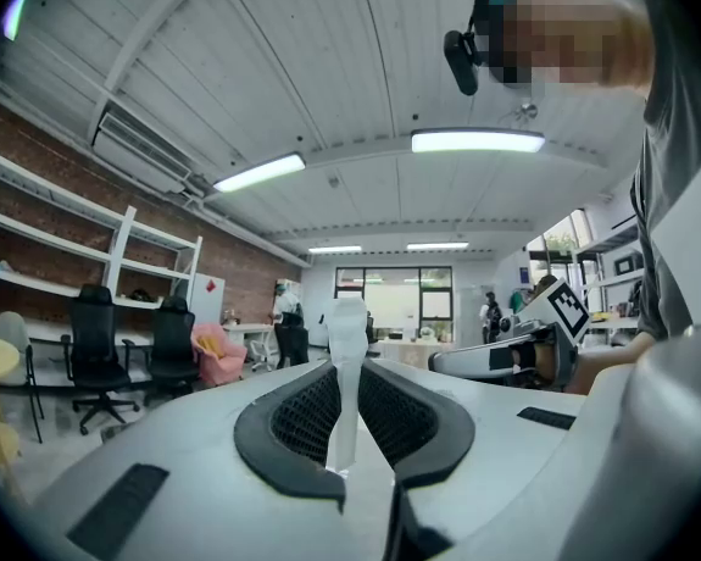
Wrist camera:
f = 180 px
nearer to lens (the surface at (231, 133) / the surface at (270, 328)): surface at (231, 133)
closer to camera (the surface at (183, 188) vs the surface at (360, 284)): surface at (183, 188)
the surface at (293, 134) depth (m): 1.5
